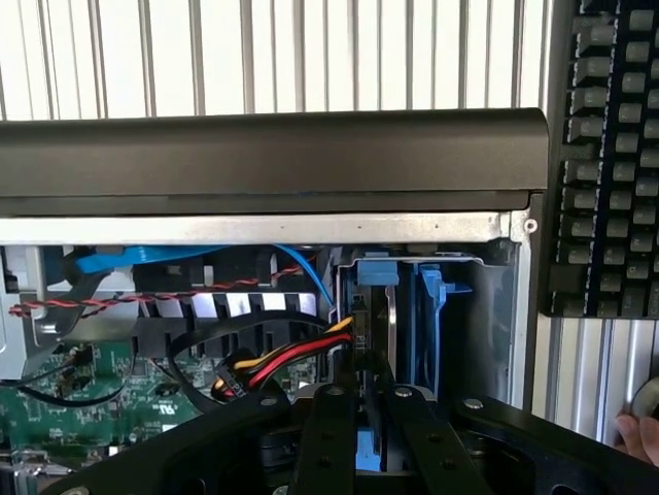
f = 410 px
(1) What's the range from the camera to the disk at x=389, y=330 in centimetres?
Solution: 17.4cm
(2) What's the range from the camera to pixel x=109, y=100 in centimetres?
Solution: 32.1cm
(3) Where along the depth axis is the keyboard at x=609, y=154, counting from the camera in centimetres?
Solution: 27.6cm
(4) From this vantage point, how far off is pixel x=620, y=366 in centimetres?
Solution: 32.8cm
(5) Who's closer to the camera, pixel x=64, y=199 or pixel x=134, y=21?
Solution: Pixel x=64, y=199
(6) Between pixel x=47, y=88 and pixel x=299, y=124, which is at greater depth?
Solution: Pixel x=47, y=88
